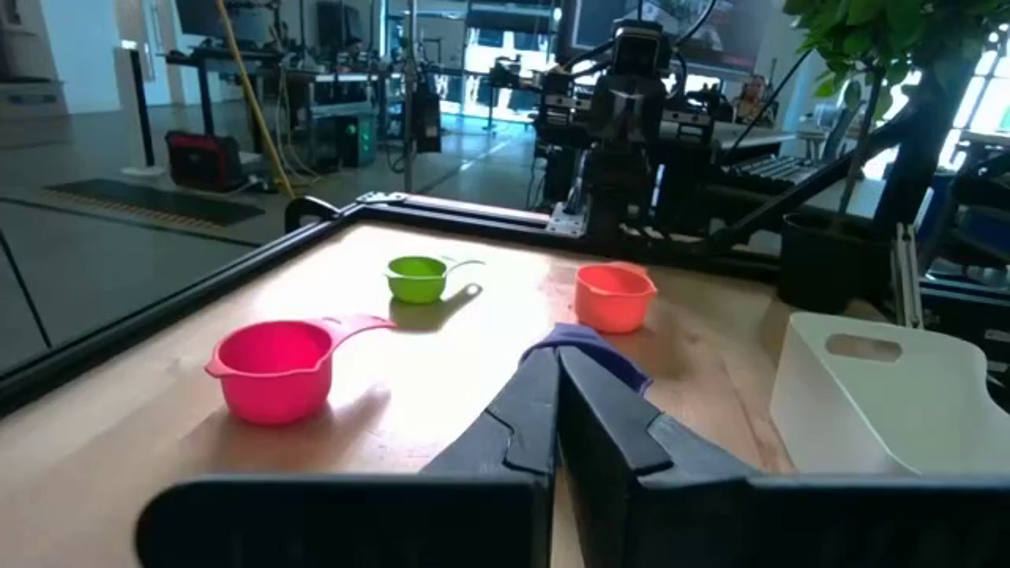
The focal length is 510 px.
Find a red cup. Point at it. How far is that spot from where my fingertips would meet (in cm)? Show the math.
Where the fingertips would meet: at (556, 378), depth: about 11.0 cm
Red cup: at (289, 384), depth: about 33.5 cm
Ahead = object depth - fingertip depth = 33.5 - 11.0 = 22.5 cm
Right of the fingertips: about -15.5 cm
Down from the fingertips: about 4.3 cm
Distance = sqrt(ahead^2 + right^2 + down^2) = sqrt(22.5^2 + (-15.5)^2 + 4.3^2) = 27.7 cm
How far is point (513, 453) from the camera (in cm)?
6.3
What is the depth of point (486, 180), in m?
3.792
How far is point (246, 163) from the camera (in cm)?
448.5
